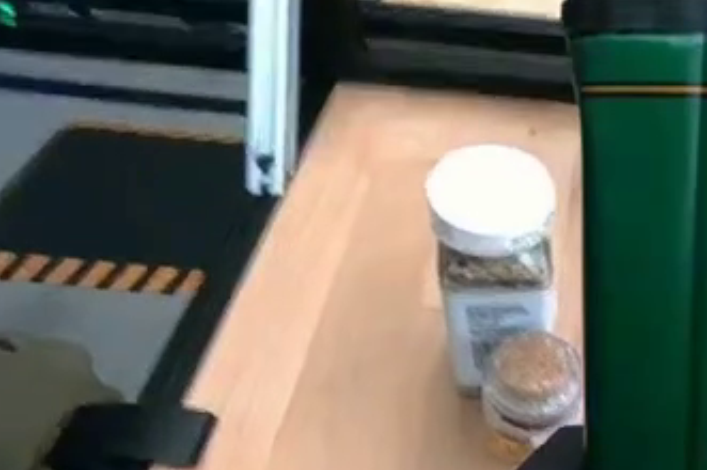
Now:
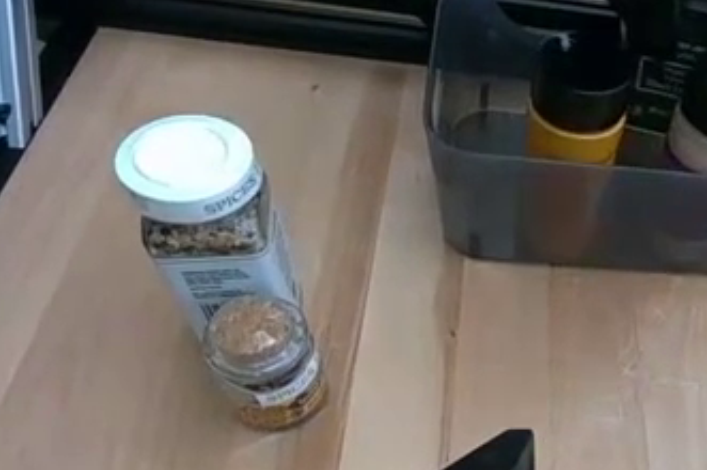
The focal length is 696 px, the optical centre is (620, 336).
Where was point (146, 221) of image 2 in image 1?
[446, 252]
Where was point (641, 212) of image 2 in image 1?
out of view
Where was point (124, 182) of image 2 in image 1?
[436, 212]
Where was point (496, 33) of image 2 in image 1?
out of view
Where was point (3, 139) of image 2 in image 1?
[265, 187]
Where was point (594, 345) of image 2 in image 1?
out of view
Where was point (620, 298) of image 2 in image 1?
out of view
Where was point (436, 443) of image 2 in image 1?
out of view
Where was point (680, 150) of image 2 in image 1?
out of view
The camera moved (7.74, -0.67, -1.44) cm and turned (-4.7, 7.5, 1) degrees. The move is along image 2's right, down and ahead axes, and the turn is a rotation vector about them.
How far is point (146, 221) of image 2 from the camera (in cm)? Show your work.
In image 1: (446, 252)
Lens distortion: small
Corrected for the turn = (446, 252) rotated by (4.7, -7.5, -1) degrees = (340, 192)
Parallax in x = 340 - 146 = 194 px
Pixels from centre = 340 - 620 = -280 px
Depth = (focal length * move right - pixels from centre * move ahead) / parallax = (696 * 7.74 - (-280) * (-1.44)) / 194 = (5387.04 - 403.2) / 194 = 4983.84 / 194 = 25.7 cm
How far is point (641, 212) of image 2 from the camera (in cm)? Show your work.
In image 1: out of view, so can't triangulate
Estimated depth: about 35.2 cm
